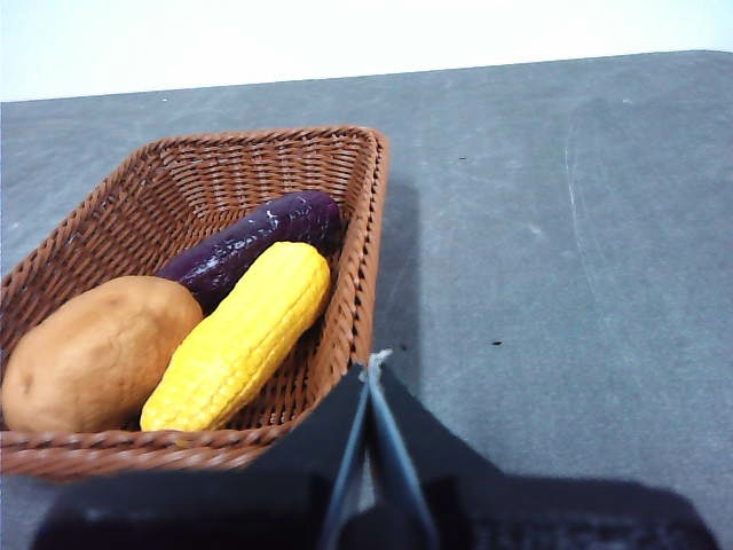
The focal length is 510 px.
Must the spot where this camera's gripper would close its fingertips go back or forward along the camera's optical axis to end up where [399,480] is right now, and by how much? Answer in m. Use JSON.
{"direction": "back", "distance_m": 0.046}

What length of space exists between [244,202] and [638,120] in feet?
1.276

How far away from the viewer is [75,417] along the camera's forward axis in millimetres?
217

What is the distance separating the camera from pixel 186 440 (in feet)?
0.593

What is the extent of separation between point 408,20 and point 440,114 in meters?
0.172

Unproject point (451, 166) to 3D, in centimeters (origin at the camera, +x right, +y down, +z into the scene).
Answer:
(6.9, -9.7, 47.1)

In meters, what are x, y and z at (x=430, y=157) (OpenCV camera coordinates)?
(0.052, -0.110, 0.490)

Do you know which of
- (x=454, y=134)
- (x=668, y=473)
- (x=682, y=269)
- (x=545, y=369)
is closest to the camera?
(x=668, y=473)

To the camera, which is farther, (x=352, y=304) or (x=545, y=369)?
(x=545, y=369)

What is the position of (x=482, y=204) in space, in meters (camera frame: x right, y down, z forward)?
(0.086, -0.056, 0.416)

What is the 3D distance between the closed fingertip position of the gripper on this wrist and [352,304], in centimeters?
10.1

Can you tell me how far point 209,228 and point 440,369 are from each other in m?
0.227

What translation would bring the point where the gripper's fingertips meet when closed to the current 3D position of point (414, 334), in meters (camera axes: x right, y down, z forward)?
(0.023, 0.010, 0.174)

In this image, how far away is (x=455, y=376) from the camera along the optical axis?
0.279 m

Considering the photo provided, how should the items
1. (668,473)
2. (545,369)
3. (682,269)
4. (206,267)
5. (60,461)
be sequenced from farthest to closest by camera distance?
(682,269)
(206,267)
(545,369)
(668,473)
(60,461)

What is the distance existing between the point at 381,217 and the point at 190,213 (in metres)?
0.190

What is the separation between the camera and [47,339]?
8.80 inches

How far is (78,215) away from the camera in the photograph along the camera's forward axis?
1.066 feet

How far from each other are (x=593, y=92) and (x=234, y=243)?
46.5cm

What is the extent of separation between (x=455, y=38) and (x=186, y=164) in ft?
1.408

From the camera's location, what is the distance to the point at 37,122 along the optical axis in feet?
2.190

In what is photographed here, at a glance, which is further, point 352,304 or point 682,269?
point 682,269

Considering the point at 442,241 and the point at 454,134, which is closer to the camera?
the point at 442,241

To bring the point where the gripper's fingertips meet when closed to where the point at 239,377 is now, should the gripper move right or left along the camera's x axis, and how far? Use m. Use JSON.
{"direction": "left", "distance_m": 0.061}

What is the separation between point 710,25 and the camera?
65.4 centimetres

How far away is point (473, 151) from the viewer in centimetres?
49.3

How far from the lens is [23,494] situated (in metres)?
0.240
